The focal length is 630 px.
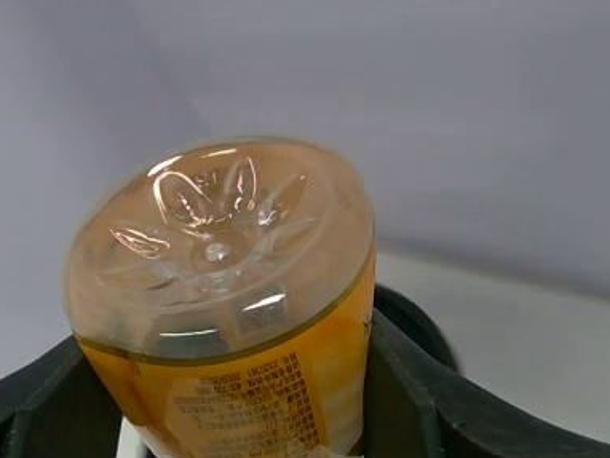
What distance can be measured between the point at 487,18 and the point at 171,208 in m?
0.393

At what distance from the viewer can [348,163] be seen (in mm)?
694

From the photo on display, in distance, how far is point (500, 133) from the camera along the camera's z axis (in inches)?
21.25

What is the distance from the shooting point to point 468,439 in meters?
0.074

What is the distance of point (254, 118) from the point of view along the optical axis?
73.6cm

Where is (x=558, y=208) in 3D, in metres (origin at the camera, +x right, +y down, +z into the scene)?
(0.222, -0.018, 0.569)

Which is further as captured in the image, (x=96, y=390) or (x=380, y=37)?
(x=380, y=37)

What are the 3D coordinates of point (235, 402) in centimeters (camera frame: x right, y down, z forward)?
(-1.2, 3.0, 10.7)

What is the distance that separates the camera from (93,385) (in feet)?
0.364

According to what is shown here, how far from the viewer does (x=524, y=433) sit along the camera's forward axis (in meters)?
0.077

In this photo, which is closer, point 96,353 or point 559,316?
point 96,353

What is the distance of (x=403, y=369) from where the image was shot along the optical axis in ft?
0.340

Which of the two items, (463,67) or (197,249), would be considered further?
(463,67)

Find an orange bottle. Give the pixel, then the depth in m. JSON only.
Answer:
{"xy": [230, 334], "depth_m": 0.104}

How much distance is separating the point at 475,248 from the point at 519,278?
0.054m

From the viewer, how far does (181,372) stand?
0.102 metres

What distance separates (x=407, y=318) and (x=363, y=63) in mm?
286

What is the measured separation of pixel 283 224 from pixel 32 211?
1.966 ft
